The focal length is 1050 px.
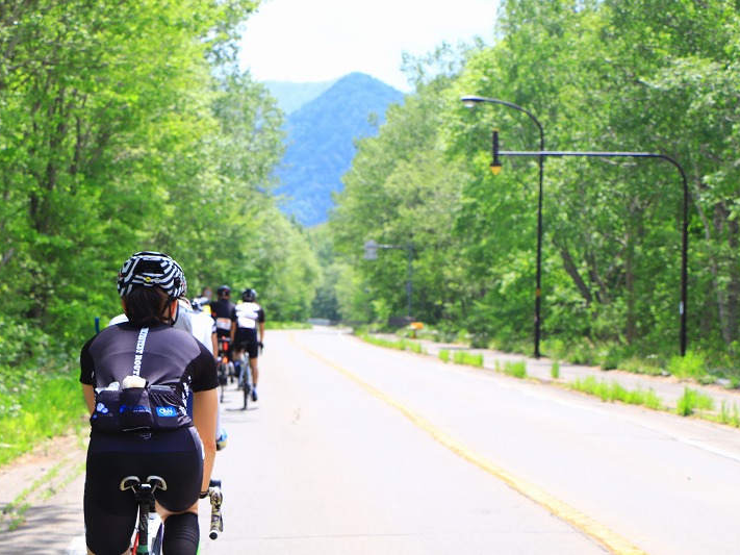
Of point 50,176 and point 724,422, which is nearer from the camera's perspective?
point 724,422

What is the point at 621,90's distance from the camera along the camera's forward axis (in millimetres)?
32582

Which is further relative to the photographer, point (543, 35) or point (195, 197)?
point (543, 35)

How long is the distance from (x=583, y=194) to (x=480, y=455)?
1058 inches

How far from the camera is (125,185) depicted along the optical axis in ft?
87.7

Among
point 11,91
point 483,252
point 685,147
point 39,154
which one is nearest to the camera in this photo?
point 11,91

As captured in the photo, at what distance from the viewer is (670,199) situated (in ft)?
109

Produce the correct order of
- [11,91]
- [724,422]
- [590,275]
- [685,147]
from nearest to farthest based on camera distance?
[724,422]
[11,91]
[685,147]
[590,275]

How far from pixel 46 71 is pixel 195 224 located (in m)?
18.5

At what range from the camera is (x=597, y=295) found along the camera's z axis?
4499 centimetres

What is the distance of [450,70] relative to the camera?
249 feet

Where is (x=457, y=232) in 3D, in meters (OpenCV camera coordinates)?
(4.32, -2.21, 52.04)

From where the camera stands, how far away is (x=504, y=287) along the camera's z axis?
144 feet

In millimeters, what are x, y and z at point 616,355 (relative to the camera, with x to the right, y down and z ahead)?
(7902, 2500, 33770)

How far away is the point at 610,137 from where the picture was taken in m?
33.1

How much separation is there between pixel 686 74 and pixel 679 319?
34.3ft

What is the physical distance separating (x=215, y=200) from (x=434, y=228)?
35469 millimetres

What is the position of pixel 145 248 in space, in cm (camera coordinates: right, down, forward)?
(-827, -107, 3876)

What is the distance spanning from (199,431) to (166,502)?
415 millimetres

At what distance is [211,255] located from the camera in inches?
2017

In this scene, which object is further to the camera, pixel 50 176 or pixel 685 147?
pixel 685 147

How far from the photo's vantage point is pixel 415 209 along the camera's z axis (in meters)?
74.1

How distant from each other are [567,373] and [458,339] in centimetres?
3020
